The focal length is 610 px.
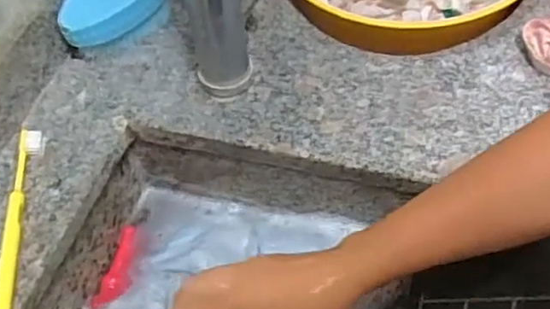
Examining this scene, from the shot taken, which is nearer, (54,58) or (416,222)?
(416,222)

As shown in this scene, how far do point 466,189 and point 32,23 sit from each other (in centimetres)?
39.3

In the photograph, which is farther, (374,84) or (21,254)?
(374,84)

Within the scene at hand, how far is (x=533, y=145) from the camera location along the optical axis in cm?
39.1

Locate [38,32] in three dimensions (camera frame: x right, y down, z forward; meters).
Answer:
(-0.206, -0.106, 0.556)

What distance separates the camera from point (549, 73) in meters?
0.549

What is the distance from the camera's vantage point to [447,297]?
1.667ft

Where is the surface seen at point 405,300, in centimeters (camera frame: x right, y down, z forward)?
(11.5, 12.8, 52.2)

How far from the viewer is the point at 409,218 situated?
41.8 centimetres

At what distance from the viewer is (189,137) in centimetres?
54.1

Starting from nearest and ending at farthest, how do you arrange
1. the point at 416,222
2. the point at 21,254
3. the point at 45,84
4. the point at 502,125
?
the point at 416,222
the point at 21,254
the point at 502,125
the point at 45,84

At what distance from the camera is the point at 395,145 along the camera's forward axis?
51.4cm

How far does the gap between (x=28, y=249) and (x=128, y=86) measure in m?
0.179

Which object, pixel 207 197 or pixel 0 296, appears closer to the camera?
pixel 0 296

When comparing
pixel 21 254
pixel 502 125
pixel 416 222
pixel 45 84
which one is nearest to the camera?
pixel 416 222

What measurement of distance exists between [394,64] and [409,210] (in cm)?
19.8

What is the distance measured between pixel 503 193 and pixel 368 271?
4.18 inches

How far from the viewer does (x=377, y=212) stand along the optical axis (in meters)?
0.551

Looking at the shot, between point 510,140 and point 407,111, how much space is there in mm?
140

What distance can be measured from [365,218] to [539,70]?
212 millimetres

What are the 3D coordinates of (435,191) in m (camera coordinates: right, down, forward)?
(0.113, 0.026, 0.419)

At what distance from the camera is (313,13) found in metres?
0.611

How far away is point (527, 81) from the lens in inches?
21.61
